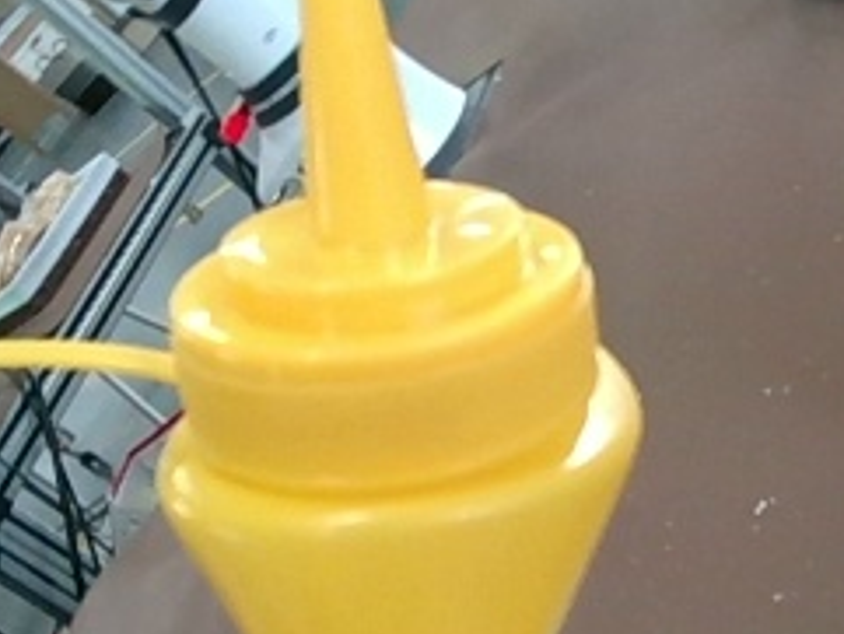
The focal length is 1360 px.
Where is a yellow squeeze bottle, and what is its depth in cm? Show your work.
Location: (400, 450)
Endpoints: (162, 470), (574, 582)
Size in the image = √((574 − 162)² + (582 − 470)²) = 427 px
True size ≈ 3.8 cm
Distance = focal length × true size / size in the image = 1360 × 3.8 / 427 = 12.1 cm
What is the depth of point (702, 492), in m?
0.60
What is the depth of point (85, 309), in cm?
186.0
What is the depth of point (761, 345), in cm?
64.1
